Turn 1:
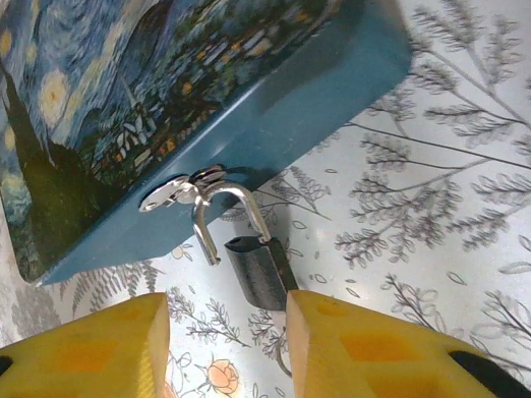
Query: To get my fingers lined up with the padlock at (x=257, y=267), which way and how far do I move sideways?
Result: 0.5 inches to the right
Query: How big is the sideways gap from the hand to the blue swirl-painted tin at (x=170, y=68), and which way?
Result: 0.7 inches to the left
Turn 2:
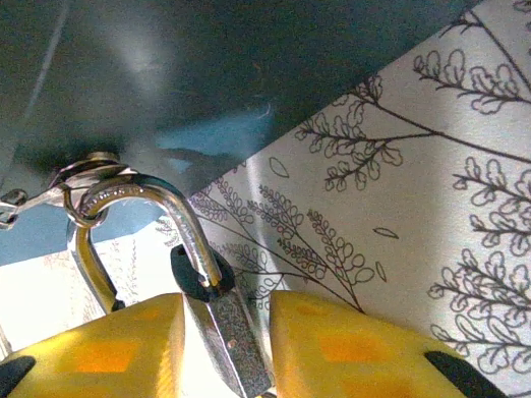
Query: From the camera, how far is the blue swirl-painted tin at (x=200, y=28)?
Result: around 2.1 inches
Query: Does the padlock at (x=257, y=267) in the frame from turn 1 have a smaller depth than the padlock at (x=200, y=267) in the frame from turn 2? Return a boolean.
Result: false
